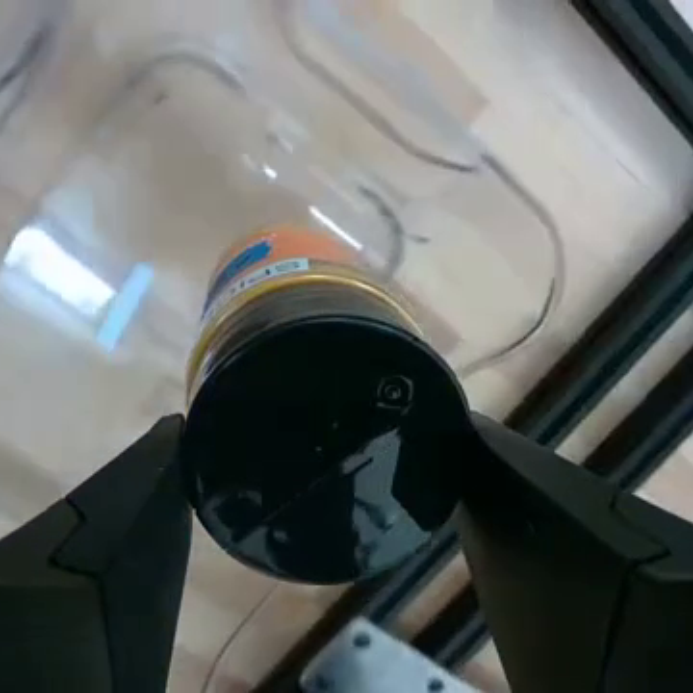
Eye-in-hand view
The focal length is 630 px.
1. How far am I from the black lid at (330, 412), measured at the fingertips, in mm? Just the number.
17
